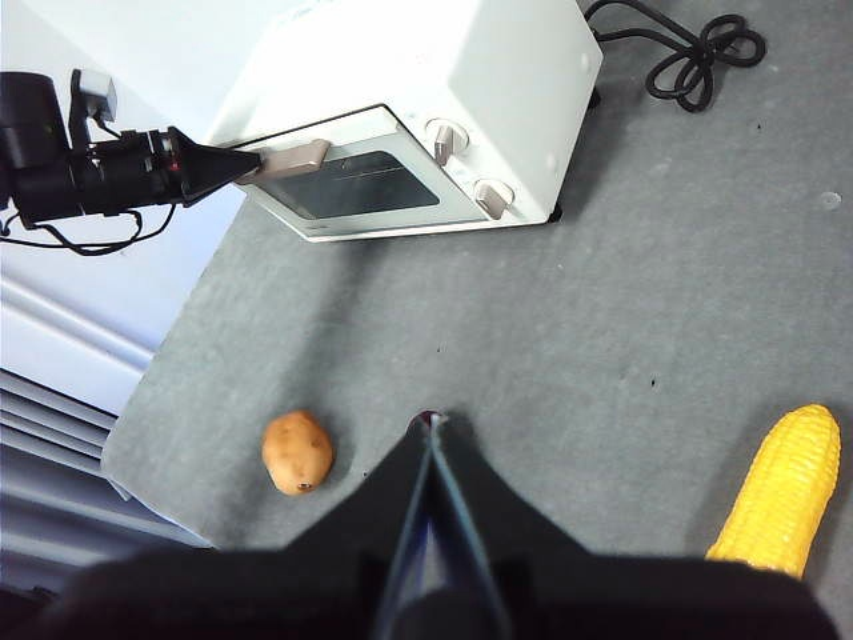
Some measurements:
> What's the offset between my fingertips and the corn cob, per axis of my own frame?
right: 178 mm; down: 153 mm; forward: 145 mm
